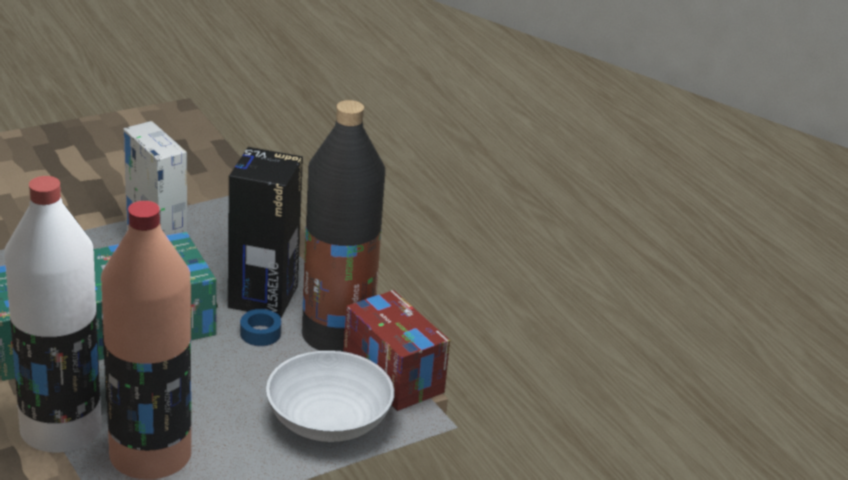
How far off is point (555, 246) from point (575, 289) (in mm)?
184

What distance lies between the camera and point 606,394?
3.34 meters

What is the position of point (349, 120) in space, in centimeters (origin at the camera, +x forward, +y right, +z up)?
(171.6, -8.2, 13.2)

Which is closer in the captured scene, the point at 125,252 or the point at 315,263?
the point at 125,252

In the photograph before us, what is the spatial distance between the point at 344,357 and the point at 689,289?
204.3 centimetres

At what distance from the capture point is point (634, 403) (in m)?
3.32

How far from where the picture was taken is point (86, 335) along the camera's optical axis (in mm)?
1616

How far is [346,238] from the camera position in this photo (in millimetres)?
1766

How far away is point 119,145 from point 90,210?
0.18 meters

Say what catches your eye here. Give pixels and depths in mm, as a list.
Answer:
- box (399, 346): 1748 mm

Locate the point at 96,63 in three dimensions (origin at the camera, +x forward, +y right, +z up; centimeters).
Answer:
(444.0, -93.4, 50.3)

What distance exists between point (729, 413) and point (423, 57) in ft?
5.67

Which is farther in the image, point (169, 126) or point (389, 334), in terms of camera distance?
point (169, 126)

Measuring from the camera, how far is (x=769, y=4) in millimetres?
4306

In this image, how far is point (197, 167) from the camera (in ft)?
7.20

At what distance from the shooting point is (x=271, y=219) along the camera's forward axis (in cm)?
183.2

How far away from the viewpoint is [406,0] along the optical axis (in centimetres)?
496.1
